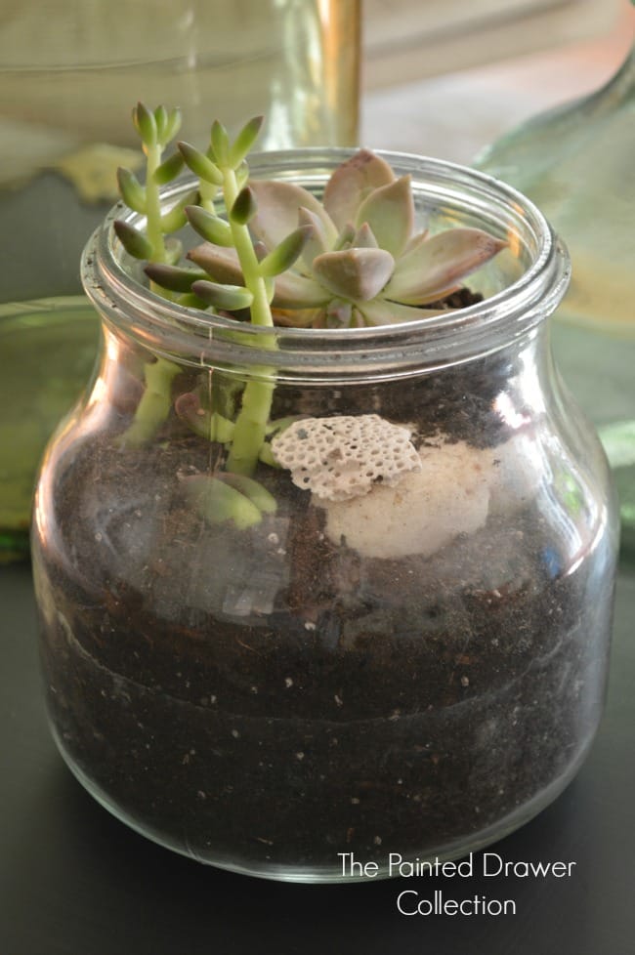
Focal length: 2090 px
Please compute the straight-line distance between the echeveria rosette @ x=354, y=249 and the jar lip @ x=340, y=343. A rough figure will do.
Around 3 cm.

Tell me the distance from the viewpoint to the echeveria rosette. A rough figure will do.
Around 46 cm.

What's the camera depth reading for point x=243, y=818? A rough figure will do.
Around 47 cm.

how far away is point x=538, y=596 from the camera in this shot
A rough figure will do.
Around 46 cm.

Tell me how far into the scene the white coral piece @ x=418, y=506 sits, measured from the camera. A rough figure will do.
Around 45 cm.

